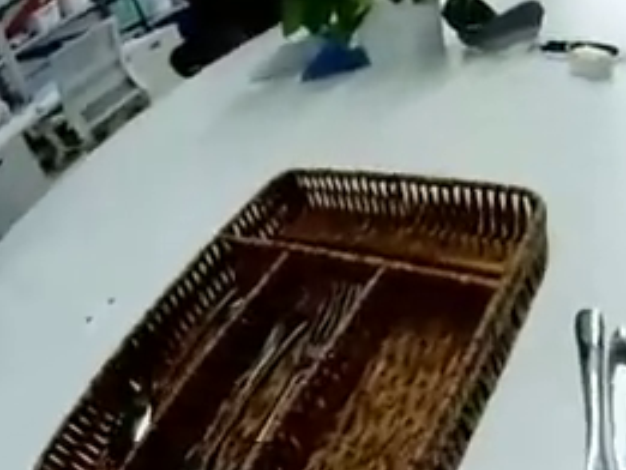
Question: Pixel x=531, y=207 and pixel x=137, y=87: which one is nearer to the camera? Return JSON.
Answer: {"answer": "pixel x=531, y=207"}

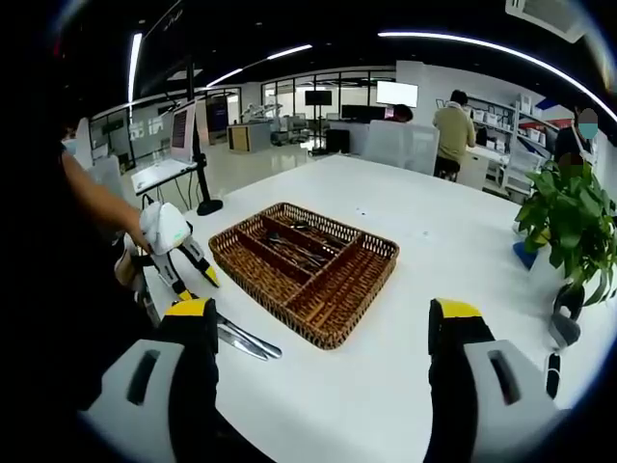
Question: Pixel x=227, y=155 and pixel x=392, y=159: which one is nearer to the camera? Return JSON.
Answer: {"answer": "pixel x=392, y=159"}

